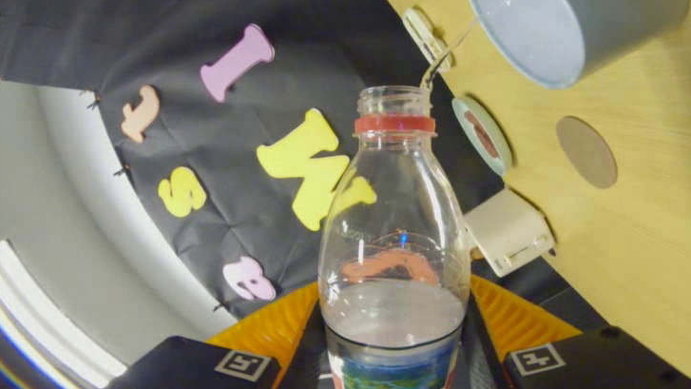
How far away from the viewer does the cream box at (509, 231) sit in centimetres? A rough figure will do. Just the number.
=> 56
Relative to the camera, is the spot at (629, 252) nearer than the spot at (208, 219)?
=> yep
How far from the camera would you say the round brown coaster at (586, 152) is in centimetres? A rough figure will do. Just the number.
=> 25
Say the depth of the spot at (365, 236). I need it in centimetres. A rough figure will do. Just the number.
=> 10
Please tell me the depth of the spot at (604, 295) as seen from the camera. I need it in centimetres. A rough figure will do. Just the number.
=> 43
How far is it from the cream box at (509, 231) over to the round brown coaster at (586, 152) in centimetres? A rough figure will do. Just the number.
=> 34
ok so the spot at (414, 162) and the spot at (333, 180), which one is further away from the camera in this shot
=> spot at (333, 180)
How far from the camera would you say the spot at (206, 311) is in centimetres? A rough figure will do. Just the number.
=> 152
